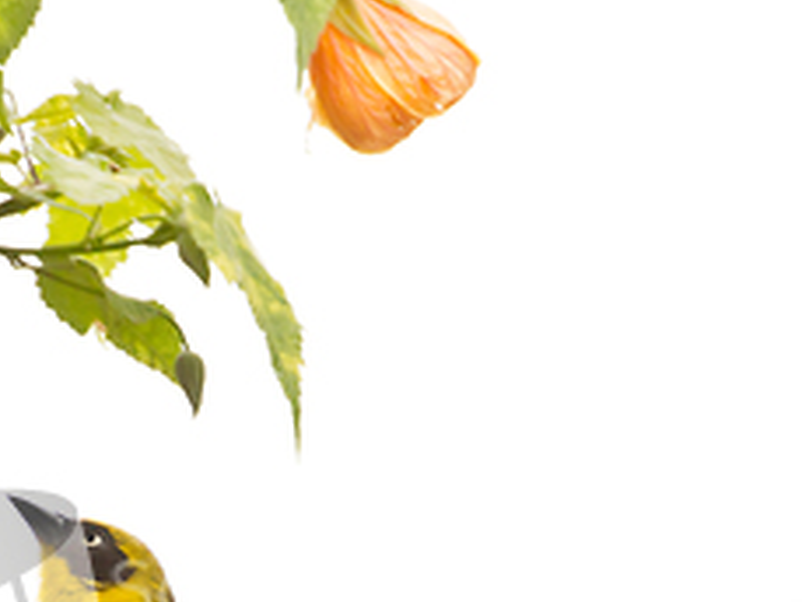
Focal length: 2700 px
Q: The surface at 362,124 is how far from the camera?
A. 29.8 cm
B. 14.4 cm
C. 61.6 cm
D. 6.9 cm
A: C. 61.6 cm
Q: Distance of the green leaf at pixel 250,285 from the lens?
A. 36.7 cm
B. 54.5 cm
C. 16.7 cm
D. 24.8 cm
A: B. 54.5 cm
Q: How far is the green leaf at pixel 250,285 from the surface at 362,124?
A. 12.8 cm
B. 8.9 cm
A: B. 8.9 cm
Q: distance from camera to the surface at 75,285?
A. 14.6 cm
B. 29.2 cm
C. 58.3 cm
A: C. 58.3 cm
